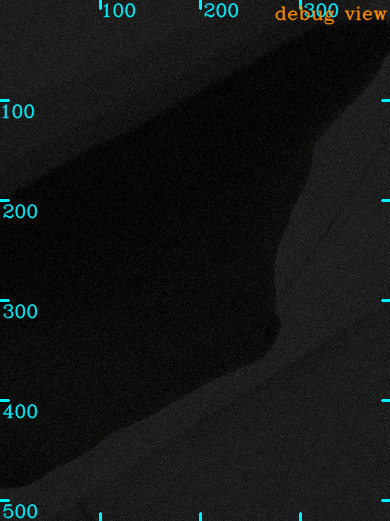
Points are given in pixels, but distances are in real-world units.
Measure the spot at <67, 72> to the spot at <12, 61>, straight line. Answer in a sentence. That's roughly 2.1 cm.
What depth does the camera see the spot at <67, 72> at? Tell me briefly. Roughly 19.5 cm from the viewpoint.
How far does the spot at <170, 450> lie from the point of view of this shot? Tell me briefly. About 88.0 cm from the camera.
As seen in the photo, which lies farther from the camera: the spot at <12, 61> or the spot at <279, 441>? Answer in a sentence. I think the spot at <279, 441>.
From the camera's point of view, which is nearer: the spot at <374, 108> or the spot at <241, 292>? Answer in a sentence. Pretty sure it's the spot at <241, 292>.
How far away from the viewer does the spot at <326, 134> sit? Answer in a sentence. I'd say 35.6 cm.
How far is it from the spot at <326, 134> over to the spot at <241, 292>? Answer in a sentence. My estimate is 10.7 cm.
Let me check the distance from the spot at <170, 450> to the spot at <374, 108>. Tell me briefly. Around 63.2 cm.
